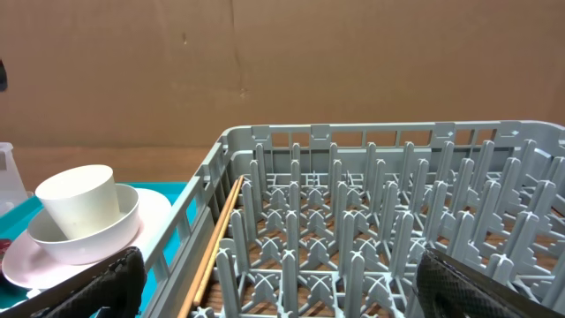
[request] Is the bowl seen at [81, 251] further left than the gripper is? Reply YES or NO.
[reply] YES
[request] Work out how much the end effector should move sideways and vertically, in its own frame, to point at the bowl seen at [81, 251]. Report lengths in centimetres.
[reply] 22.0 cm left; 15.2 cm down
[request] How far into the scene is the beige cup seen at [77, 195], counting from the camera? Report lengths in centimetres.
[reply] 30.6 cm
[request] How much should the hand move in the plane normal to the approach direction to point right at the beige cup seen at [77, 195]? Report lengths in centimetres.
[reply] 22.0 cm left; 9.3 cm down
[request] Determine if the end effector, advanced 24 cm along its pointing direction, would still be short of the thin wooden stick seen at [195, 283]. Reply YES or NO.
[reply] NO
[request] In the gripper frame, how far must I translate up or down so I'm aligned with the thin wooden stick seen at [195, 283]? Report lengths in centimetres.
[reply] 15.4 cm down
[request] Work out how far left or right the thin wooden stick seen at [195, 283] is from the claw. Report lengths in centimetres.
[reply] 8.2 cm left
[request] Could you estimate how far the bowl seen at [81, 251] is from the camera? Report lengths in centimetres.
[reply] 31.3 cm
